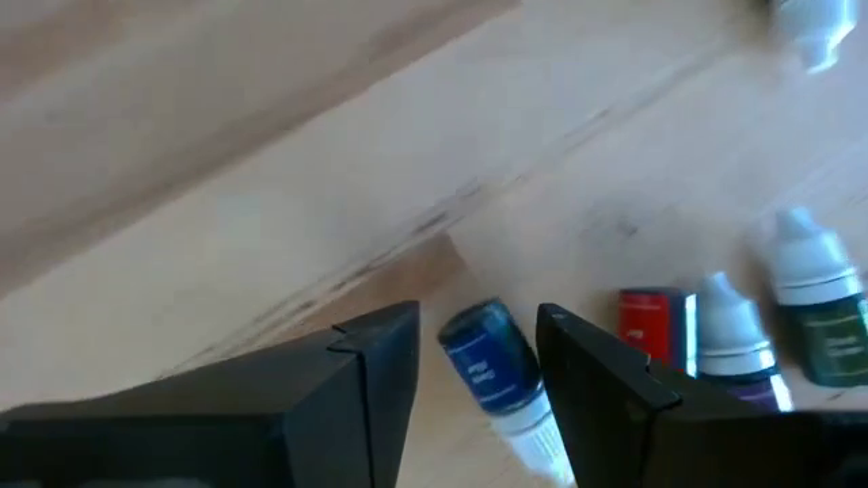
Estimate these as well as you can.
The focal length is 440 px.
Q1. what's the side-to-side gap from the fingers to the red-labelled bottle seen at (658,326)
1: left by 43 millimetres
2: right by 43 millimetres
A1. 2

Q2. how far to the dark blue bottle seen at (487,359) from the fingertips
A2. 11 millimetres

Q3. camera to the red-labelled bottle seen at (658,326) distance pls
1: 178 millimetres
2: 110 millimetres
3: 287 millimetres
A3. 2

